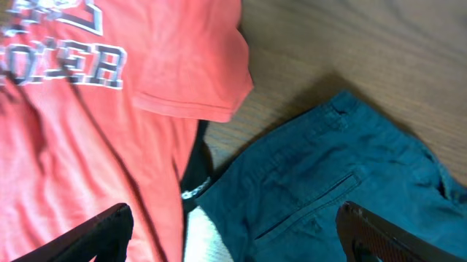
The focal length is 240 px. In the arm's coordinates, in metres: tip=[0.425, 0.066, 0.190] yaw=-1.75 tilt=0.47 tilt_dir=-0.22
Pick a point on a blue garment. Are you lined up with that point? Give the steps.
Blue garment: at (338, 156)
Spot straight below the gripper: (231, 160)
Error right in the picture ≈ 0.119 m
Error up in the picture ≈ 0.009 m
Picture right, in the arm's axes = (cos(yaw), sin(yaw)) = (cos(-1.75), sin(-1.75)) = (-0.178, -0.984)
Picture up, in the arm's axes = (-sin(yaw), cos(yaw)) = (0.984, -0.178)
Move = error right × picture right + error up × picture up = 0.119 × (-0.178, -0.984) + 0.009 × (0.984, -0.178) = (-0.012, -0.119) m
New position = tip + move = (0.425, 0.066) + (-0.012, -0.119) = (0.413, -0.053) m
Distance to move = √((-0.012)² + (-0.119)²) = 0.120 m
Lined up (within 0.02 m)? 0.120 ≥ 0.02, so no
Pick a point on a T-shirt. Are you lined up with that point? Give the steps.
T-shirt: at (124, 68)
Spot straight below the gripper: (231, 160)
Error right in the picture ≈ -0.124 m
Error up in the picture ≈ 0.108 m
Picture right, in the arm's axes = (cos(yaw), sin(yaw)) = (cos(-1.75), sin(-1.75)) = (-0.178, -0.984)
Picture up, in the arm's axes = (-sin(yaw), cos(yaw)) = (0.984, -0.178)
Move = error right × picture right + error up × picture up = -0.124 × (-0.178, -0.984) + 0.108 × (0.984, -0.178) = (0.128, 0.103) m
New position = tip + move = (0.425, 0.066) + (0.128, 0.103) = (0.553, 0.169) m
Distance to move = √(0.128² + 0.103²) = 0.164 m
Lined up (within 0.02 m)? 0.164 ≥ 0.02, so no
